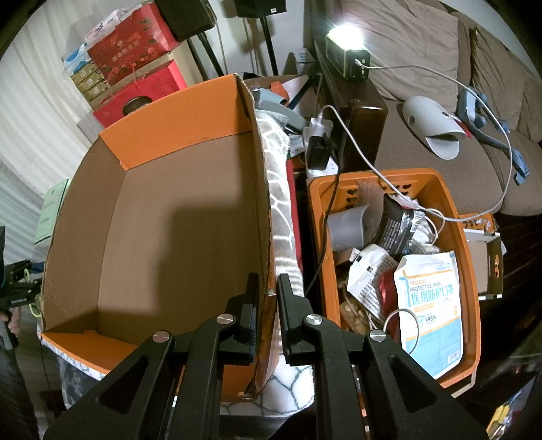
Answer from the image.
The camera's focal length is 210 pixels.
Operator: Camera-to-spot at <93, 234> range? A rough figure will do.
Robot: 22 cm
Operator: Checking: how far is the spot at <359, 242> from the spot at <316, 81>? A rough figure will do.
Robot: 57 cm
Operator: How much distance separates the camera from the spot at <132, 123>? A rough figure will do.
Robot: 23 cm
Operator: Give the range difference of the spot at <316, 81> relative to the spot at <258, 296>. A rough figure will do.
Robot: 45 cm
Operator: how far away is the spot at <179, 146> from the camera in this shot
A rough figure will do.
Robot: 29 cm
